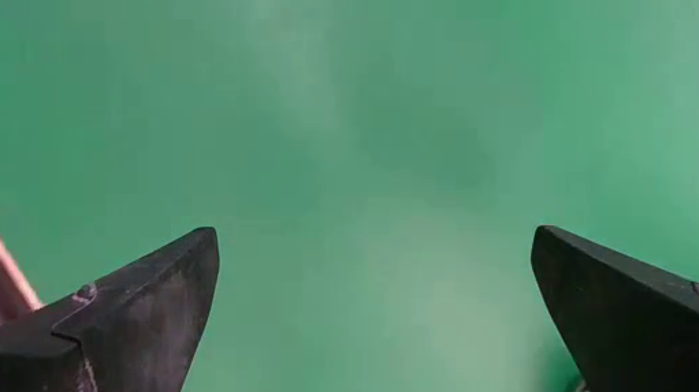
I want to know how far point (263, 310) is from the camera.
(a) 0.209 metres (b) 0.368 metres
(a) 0.209 metres
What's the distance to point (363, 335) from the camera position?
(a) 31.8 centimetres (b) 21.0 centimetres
(b) 21.0 centimetres
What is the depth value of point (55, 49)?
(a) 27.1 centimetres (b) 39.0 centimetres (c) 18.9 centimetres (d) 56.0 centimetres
(c) 18.9 centimetres
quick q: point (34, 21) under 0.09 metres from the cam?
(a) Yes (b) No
(b) No
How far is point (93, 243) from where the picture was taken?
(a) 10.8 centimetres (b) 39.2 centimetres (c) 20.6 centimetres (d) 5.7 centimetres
(c) 20.6 centimetres
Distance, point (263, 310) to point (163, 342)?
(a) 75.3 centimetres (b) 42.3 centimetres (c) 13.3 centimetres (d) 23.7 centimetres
(c) 13.3 centimetres
